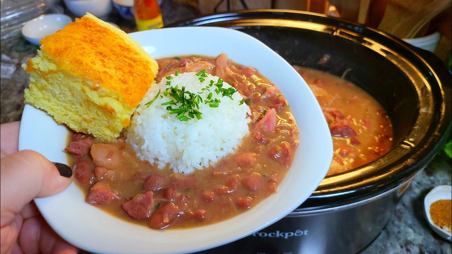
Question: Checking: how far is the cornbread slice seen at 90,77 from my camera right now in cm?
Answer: 28.5

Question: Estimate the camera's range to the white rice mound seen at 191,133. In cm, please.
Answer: 30.5

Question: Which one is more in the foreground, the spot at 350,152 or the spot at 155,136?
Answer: spot at 155,136

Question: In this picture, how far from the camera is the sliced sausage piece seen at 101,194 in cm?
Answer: 27.8

